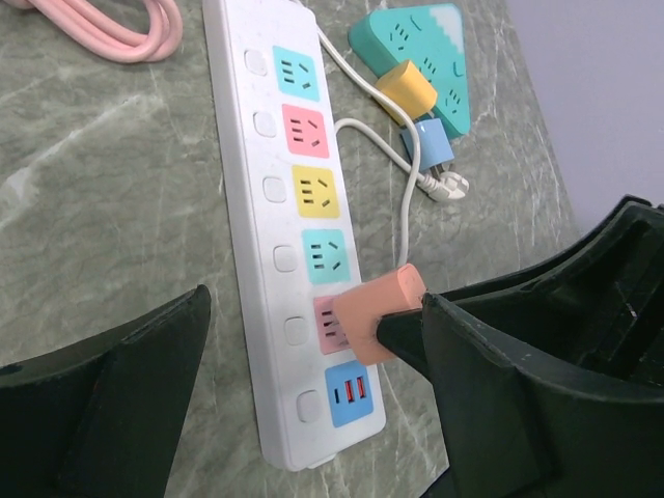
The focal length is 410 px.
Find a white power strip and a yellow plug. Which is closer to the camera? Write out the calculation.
White power strip: at (244, 208), depth: about 23.2 cm
Yellow plug: at (407, 87), depth: about 34.8 cm
Compare the depths: 23.2 < 34.8
Closer: white power strip
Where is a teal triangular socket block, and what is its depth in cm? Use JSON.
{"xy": [436, 53], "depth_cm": 38.9}
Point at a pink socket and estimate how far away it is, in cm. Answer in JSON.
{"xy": [327, 325], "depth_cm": 24.5}
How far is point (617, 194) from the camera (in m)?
0.627
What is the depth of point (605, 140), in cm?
62.6
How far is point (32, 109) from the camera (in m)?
0.196
